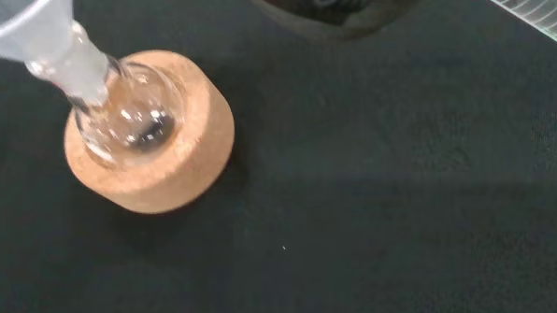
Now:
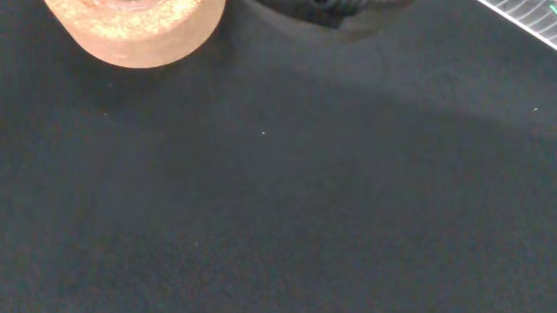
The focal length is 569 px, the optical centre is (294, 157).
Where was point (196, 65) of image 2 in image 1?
[215, 196]
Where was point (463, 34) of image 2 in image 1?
[467, 103]
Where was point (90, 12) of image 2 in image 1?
[108, 173]
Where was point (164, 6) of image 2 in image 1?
[168, 151]
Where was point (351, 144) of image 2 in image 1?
[372, 241]
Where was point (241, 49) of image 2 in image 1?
[253, 172]
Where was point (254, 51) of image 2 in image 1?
[265, 171]
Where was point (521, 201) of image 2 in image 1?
out of view
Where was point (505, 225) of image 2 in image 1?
out of view
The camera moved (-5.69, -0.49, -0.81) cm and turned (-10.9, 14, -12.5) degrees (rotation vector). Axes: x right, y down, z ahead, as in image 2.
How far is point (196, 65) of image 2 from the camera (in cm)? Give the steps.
In image 1: (215, 196)
Lens distortion: small
Without the rotation = (215, 196) rotated by (10.9, -14, 12.5) degrees = (70, 51)
Shift in x = 70 - 196 = -126 px
Pixels from centre = 70 - 294 = -224 px
Depth = (focal length · move right - pixels from centre · move ahead) / shift = (569 · (-5.69) - (-224) · (-0.81)) / (-126) = (-3237.61 - 181.44) / (-126) = -3419.05 / (-126) = 27.1 cm
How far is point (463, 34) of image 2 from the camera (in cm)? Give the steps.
In image 1: (467, 103)
Lens distortion: small
Without the rotation = (467, 103) rotated by (10.9, -14, 12.5) degrees = (346, 20)
Shift in x = 346 - 463 = -117 px
Pixels from centre = 346 - 294 = 52 px
Depth = (focal length · move right - pixels from centre · move ahead) / shift = (569 · (-5.69) - 52 · (-0.81)) / (-117) = (-3237.61 - (-42.12)) / (-117) = -3195.49 / (-117) = 27.3 cm
